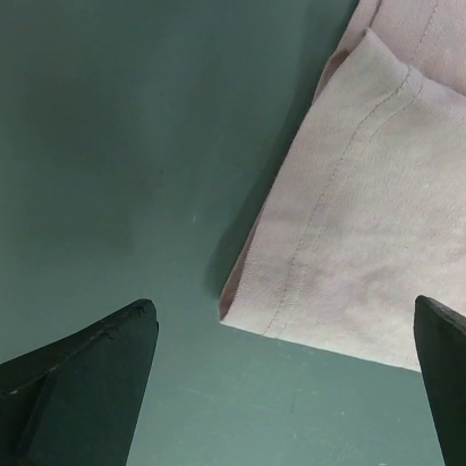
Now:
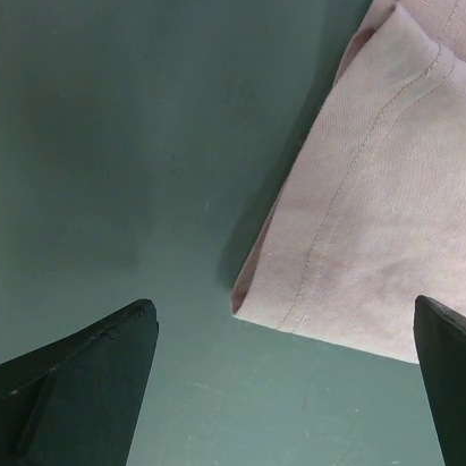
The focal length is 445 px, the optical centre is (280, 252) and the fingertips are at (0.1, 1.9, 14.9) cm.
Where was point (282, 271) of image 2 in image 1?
[266, 279]
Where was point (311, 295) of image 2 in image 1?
[294, 301]
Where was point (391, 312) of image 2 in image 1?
[373, 317]
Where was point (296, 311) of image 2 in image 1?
[280, 317]
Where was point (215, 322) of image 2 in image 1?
[203, 328]
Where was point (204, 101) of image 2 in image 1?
[192, 117]
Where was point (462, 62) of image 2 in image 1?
[430, 82]
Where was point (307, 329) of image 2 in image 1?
[292, 334]
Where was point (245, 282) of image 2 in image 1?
[231, 290]
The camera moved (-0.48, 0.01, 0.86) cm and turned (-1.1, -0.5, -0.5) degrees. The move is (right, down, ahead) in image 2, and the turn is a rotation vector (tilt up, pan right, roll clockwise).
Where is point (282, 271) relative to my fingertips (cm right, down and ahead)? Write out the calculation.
In image 1: (266, 279)
Lens distortion: small
Corrected for the turn = (266, 279) rotated by (1.1, 0.5, 0.5) degrees = (270, 270)
Parallax in x = 270 - 282 = -12 px
Pixels from centre = 270 - 280 = -10 px
Depth = (focal length × move right - pixels from centre × move ahead) / parallax = (445 × (-0.48) - (-10) × 0.86) / (-12) = (-213.6 - (-8.6)) / (-12) = -205 / (-12) = 17.1 cm
Right of the camera = (x - centre x) × depth / focal length = (282 - 280) × 17.1 / 445 = 0.1 cm
Down from the camera = (y - centre y) × depth / focal length = (271 - 252) × 17.1 / 445 = 0.7 cm
From the fingertips = (right, down, depth) - fingertips = (0.1, 0.7, 17.1) - (0.1, 1.9, 14.9) = (0.0, -1.2, 2.2) cm
Between the fingers? no
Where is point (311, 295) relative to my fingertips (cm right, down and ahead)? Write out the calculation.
In image 1: (294, 301)
Lens distortion: small
Corrected for the turn = (294, 301) rotated by (1.1, 0.5, 0.5) degrees = (297, 293)
Parallax in x = 297 - 311 = -14 px
Pixels from centre = 297 - 280 = 17 px
Depth = (focal length × move right - pixels from centre × move ahead) / parallax = (445 × (-0.48) - 17 × 0.86) / (-14) = (-213.6 - 14.62) / (-14) = -228.22 / (-14) = 16.3 cm
Right of the camera = (x - centre x) × depth / focal length = (311 - 280) × 16.3 / 445 = 1.1 cm
Down from the camera = (y - centre y) × depth / focal length = (295 - 252) × 16.3 / 445 = 1.6 cm
From the fingertips = (right, down, depth) - fingertips = (1.1, 1.6, 16.3) - (0.1, 1.9, 14.9) = (1.0, -0.3, 1.4) cm
Between the fingers? maybe
